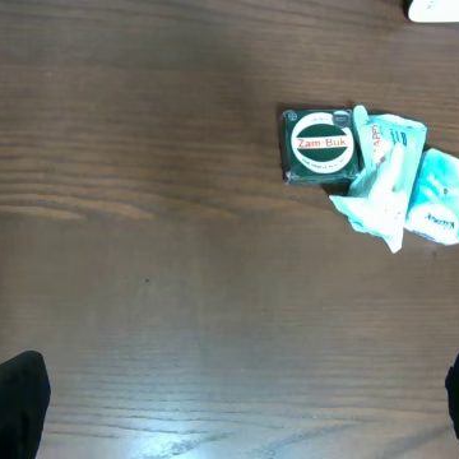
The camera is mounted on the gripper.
### Does the dark green Zam-Buk tin at column 321, row 158 fit in 1 inch of space side to side? True or false?
false

### Estimate the camera's range to the teal packet at column 446, row 180.
Looking through the camera, the teal packet at column 446, row 180 is about 14.3 inches away.

### So how far away from us is the dark green Zam-Buk tin at column 321, row 158 in this picture?
The camera sees the dark green Zam-Buk tin at column 321, row 158 at a depth of 14.2 inches.

